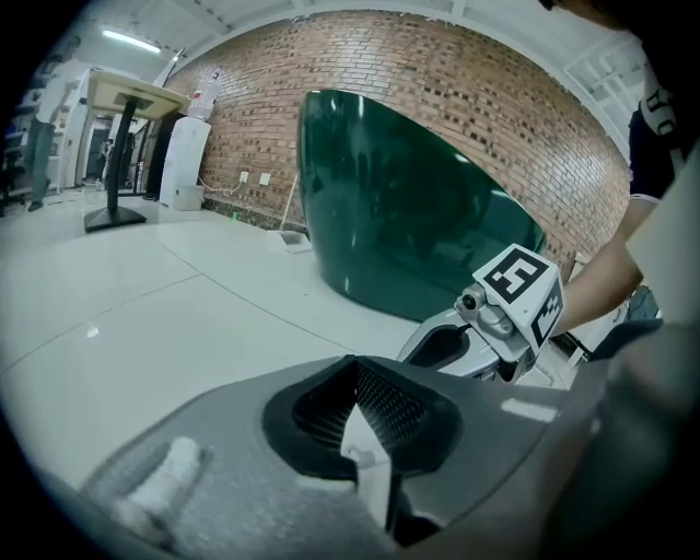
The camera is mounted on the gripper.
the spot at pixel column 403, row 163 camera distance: 0.36 metres
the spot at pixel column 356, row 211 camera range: 0.45 metres
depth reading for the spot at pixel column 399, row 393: 0.06 metres
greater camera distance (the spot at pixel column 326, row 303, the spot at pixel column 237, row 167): The spot at pixel column 237, row 167
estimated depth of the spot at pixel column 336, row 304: 0.56 metres
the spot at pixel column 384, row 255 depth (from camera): 0.49 metres
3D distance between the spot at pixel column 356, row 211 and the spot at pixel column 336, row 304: 0.31 metres
